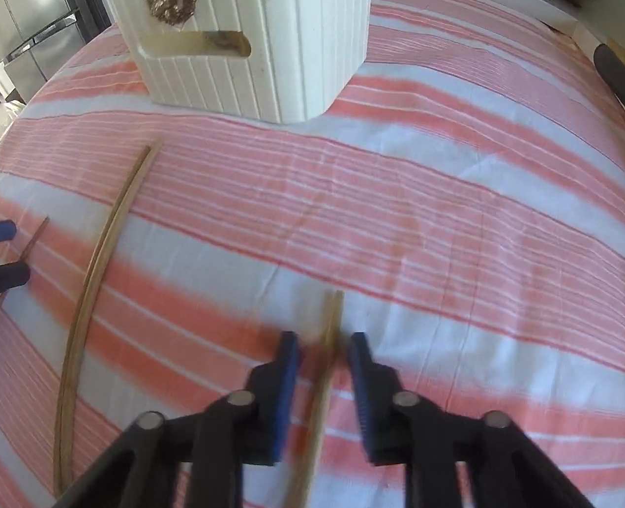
[request] Depth comparison between the spot at (262, 291) and the spot at (547, 107): which is farther? Format: JSON
[reply] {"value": "spot at (547, 107)"}
[request] Please tell me whether the spot at (363, 315) or the spot at (338, 79) is farther from the camera. Format: JSON
[reply] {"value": "spot at (338, 79)"}
[request] Of the spot at (320, 371) and the spot at (182, 149), which one is farther from the camera? Format: JSON
[reply] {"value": "spot at (182, 149)"}
[request] How far apart are the spot at (534, 323) and the spot at (320, 371) in real space, point to point, in centimeters? Round it. Format: JSON
[reply] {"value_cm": 11}
[request] Roughly how far is the spot at (547, 107) from the spot at (338, 79) in the actual scene, in centimeters? Round it. Format: JSON
[reply] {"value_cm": 19}
[request] How far does the camera sit from the spot at (534, 323), in centimeters? Round it. Format: JSON
[reply] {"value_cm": 12}
[request] Estimate, in the real 3D scene, the distance from the spot at (363, 315) to the spot at (262, 291). In centimeters, please. Round it. Format: JSON
[reply] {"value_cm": 5}
